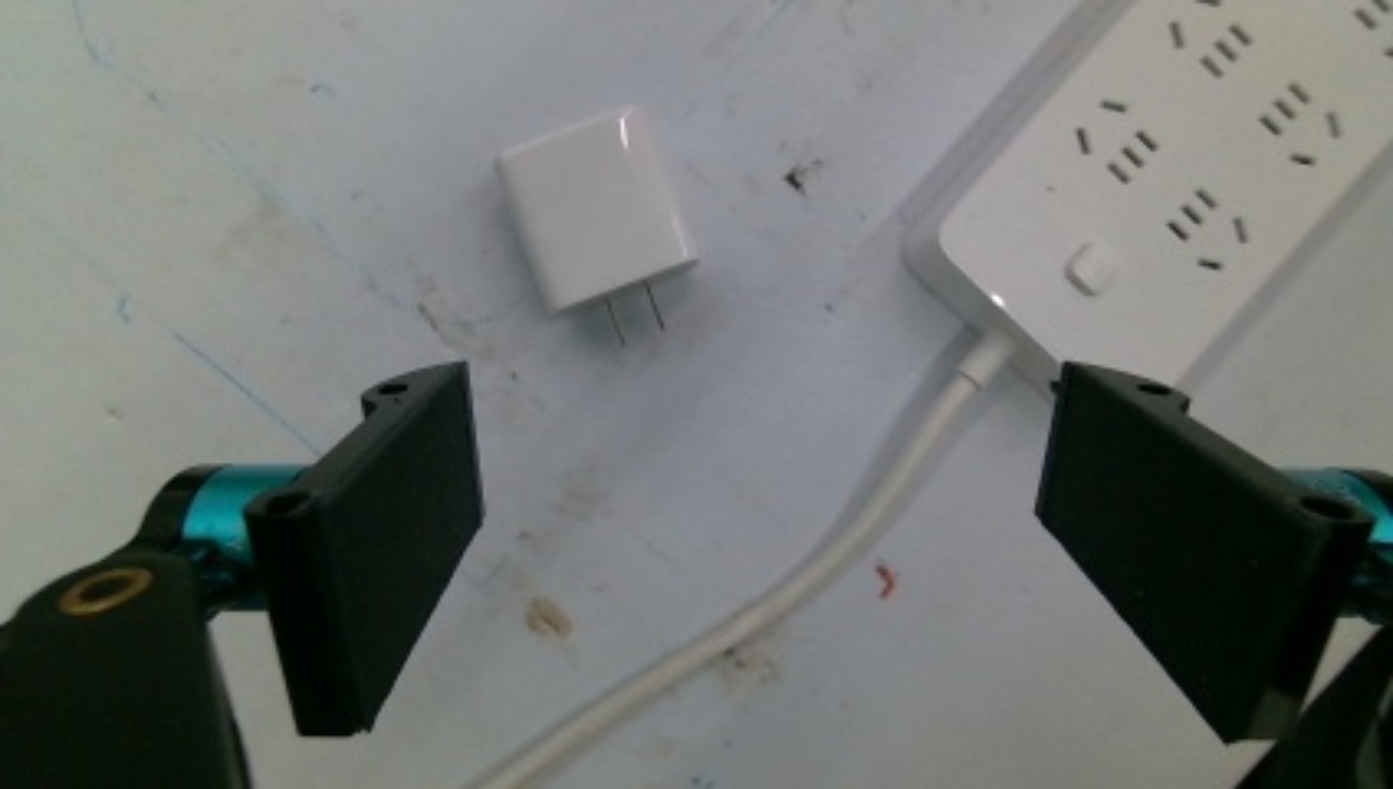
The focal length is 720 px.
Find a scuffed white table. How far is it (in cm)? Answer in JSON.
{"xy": [248, 198], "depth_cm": 22.3}
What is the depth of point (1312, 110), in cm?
21.1
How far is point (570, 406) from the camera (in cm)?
23.1
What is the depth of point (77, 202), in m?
0.22
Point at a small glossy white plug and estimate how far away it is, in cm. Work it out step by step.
Location: (596, 205)
Edge pixels: (531, 257), (673, 207)
Size in the image = √((673 − 531)² + (257 − 207)²) = 151 px
Real size ≈ 4.3 cm
Distance = focal length × real size ÷ size in the image = 720 × 4.3 ÷ 151 = 20.5 cm
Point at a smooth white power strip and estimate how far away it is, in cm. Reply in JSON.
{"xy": [1148, 182], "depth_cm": 20.9}
